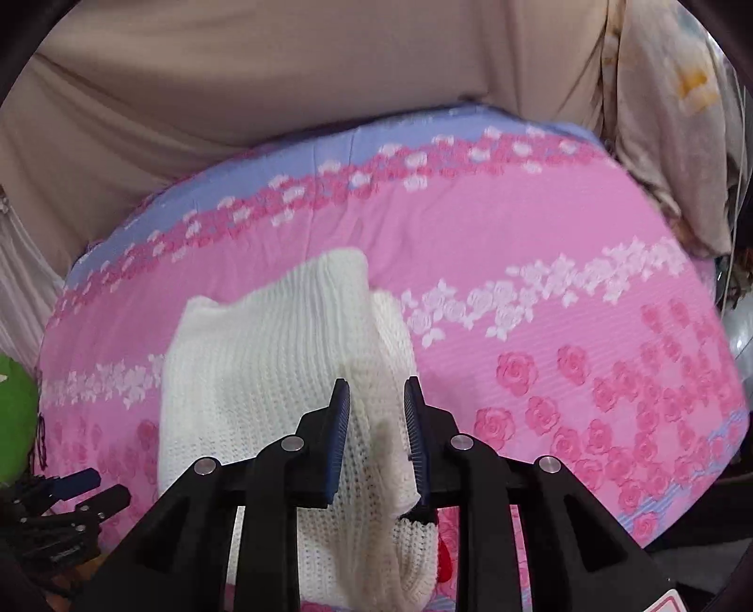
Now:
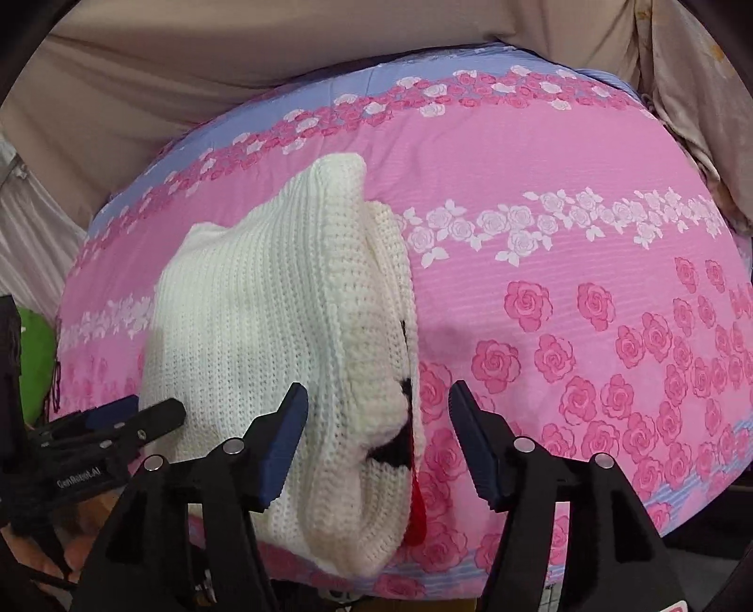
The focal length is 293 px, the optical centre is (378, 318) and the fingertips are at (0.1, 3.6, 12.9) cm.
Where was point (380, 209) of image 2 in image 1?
[384, 298]
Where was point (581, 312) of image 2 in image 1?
[562, 372]
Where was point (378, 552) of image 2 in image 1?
[418, 596]
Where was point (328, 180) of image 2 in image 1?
[339, 280]
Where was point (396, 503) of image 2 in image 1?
[427, 554]
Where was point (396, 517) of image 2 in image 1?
[428, 566]
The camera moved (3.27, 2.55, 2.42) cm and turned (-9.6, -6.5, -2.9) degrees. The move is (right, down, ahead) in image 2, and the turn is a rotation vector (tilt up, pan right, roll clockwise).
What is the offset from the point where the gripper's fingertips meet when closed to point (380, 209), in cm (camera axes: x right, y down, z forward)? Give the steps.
In image 1: (384, 298)
Lens distortion: small
With the camera's turn undone = (384, 298) rotated by (9.6, 6.5, 2.9) degrees = (420, 248)
Parallax in x = 420 - 380 = 40 px
Pixels from centre = 420 - 378 = 42 px
Depth = (focal length * move right - pixels from centre * move ahead) / parallax = (293 * 3.27 - 42 * 2.42) / 40 = (958.11 - 101.64) / 40 = 856.47 / 40 = 21.4 cm
Right of the camera: about 0.2 cm
Down from the camera: about -8.3 cm
Offset = (right, down, depth) - fingertips = (0.2, -8.3, 21.4) - (0.1, 3.6, 12.9) = (0.1, -11.9, 8.5) cm
Is that point where the fingertips would close? no
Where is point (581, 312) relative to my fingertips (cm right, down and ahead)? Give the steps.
In image 1: (562, 372)
Lens distortion: too large to triangulate
Depth: about 17.7 cm
Right of the camera: about 15.0 cm
Down from the camera: about -0.4 cm
Offset = (right, down, depth) - fingertips = (15.0, -0.4, 17.7) - (0.1, 3.6, 12.9) = (14.9, -4.0, 4.8) cm
Is that point where the fingertips would close? no
